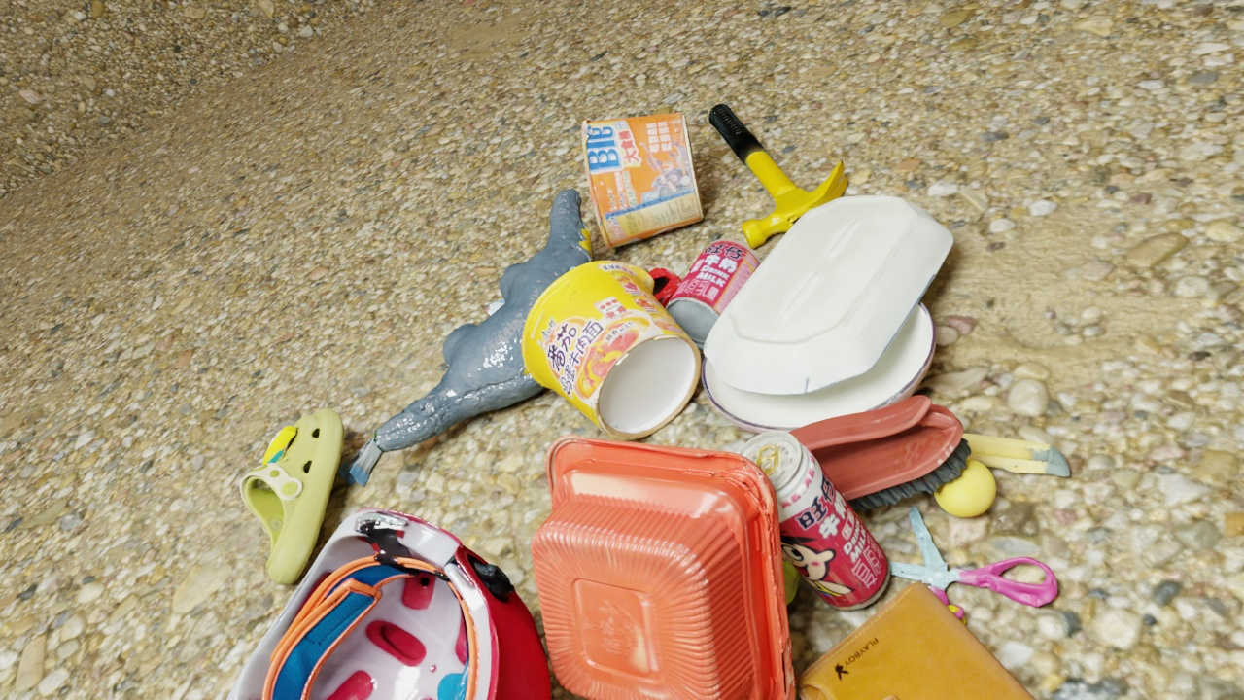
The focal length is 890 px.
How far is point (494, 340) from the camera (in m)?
0.85
